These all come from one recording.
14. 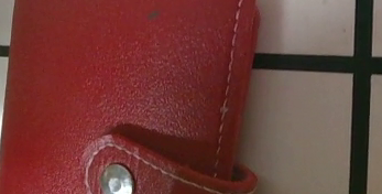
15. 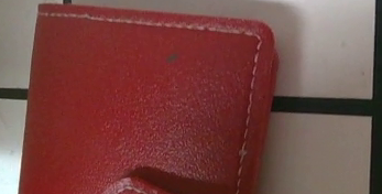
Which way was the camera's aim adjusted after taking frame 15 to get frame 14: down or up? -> Down.
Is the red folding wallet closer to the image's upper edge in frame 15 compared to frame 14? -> No.
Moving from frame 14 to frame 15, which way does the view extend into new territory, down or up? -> Up.
